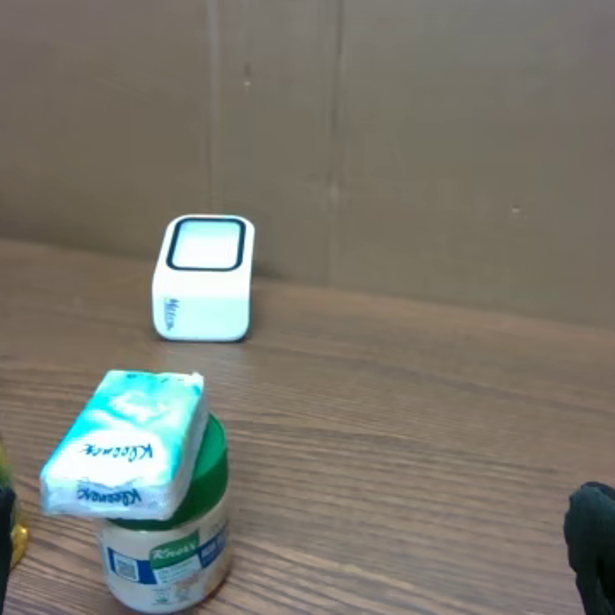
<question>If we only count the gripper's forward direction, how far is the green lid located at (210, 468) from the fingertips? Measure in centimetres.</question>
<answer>12.5 centimetres</answer>
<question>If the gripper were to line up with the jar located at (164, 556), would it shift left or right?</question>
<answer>left</answer>
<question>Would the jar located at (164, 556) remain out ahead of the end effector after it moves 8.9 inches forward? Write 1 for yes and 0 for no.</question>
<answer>0</answer>
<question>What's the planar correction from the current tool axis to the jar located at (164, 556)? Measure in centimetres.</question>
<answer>left by 6.3 centimetres, down by 13.6 centimetres</answer>
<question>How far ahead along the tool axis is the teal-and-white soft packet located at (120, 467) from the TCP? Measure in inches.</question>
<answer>3.7 inches</answer>
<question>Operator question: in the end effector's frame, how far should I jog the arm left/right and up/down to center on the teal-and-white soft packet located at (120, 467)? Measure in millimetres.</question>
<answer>left by 70 millimetres, down by 73 millimetres</answer>
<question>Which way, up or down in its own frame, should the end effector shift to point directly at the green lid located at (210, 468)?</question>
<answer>down</answer>
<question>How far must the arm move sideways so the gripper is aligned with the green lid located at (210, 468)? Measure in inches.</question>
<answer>left by 1.7 inches</answer>
